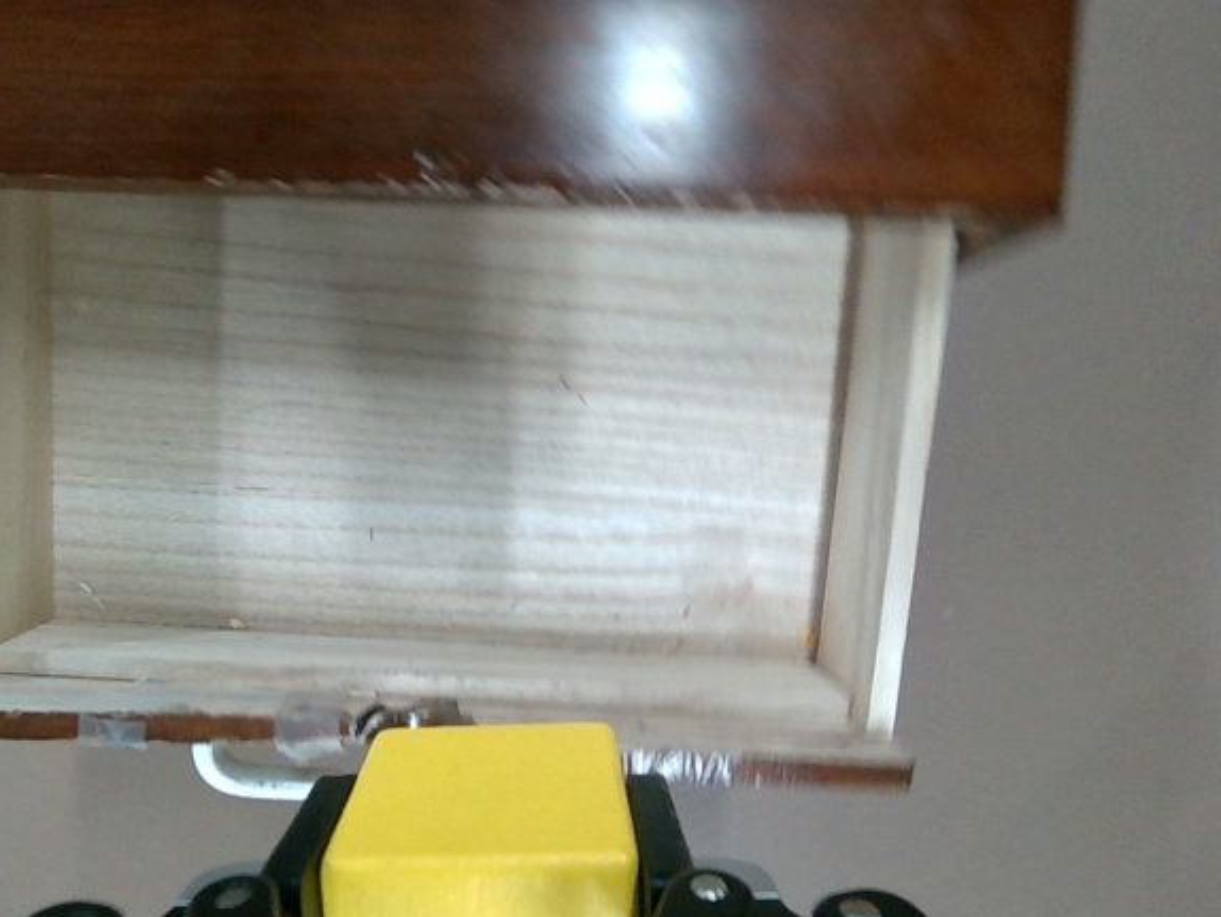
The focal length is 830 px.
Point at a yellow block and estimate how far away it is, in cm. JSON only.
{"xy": [481, 862], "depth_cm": 12.7}
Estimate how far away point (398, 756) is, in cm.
15.9
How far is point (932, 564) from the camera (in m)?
0.443
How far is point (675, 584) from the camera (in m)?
0.325
